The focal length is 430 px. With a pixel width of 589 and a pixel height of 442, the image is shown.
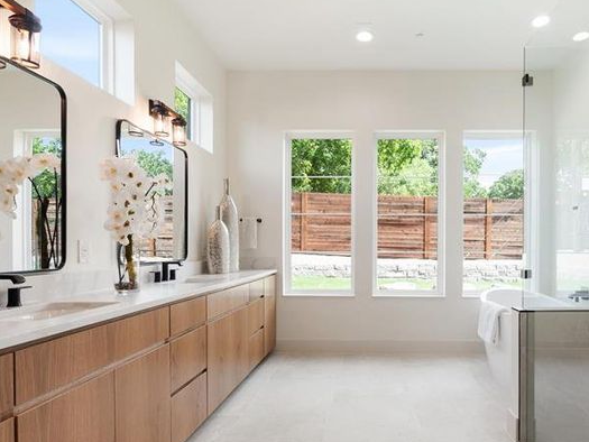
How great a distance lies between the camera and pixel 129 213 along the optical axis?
2509 millimetres

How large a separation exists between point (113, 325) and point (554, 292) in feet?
6.99

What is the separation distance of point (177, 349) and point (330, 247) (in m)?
2.68

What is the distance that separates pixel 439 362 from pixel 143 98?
3370 millimetres

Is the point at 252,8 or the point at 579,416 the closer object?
the point at 579,416

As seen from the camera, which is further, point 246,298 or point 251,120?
point 251,120

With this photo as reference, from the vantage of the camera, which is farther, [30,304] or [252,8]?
[252,8]

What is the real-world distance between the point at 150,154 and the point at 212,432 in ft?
6.26

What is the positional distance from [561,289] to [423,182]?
2693 mm

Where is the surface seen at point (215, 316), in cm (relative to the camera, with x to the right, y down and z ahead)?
(-49, 63, 286)

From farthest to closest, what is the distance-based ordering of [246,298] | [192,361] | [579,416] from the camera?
1. [246,298]
2. [192,361]
3. [579,416]

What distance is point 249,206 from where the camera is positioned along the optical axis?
15.9 feet

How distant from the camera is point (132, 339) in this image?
1.89 meters

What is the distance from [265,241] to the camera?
4.81 metres

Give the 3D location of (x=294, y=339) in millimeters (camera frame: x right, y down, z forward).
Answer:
(23, 1293, 4636)

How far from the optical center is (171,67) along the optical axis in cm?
361

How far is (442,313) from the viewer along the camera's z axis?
172 inches

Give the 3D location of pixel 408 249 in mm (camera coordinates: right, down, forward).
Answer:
(1283, 323, 4617)

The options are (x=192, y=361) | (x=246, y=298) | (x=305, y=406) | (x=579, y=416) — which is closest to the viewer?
(x=579, y=416)

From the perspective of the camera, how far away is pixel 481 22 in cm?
356

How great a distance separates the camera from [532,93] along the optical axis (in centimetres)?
260

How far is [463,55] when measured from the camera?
4164mm

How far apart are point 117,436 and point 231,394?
162 cm
